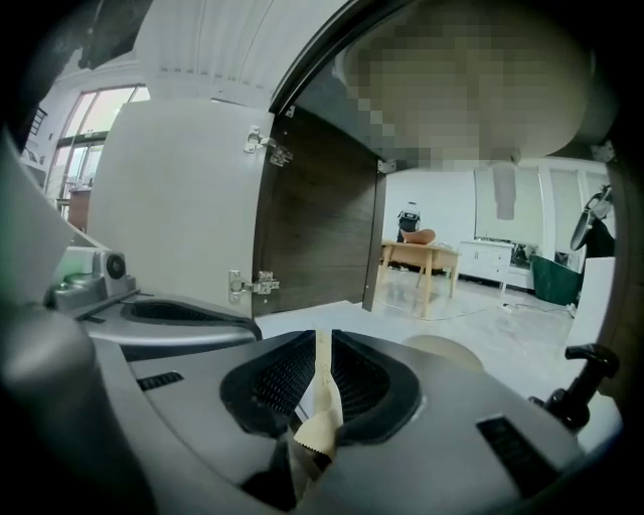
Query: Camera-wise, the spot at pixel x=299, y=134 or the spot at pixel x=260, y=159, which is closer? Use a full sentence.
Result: Comparing how far the spot at pixel x=299, y=134 and the spot at pixel x=260, y=159 are from the camera, the nearer is the spot at pixel x=260, y=159.
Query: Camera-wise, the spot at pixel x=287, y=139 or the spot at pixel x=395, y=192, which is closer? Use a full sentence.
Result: Comparing how far the spot at pixel x=287, y=139 and the spot at pixel x=395, y=192 are from the camera, the nearer is the spot at pixel x=287, y=139.
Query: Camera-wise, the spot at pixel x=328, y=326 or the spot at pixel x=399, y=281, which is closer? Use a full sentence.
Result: Comparing how far the spot at pixel x=328, y=326 and the spot at pixel x=399, y=281 are from the camera, the nearer is the spot at pixel x=328, y=326.
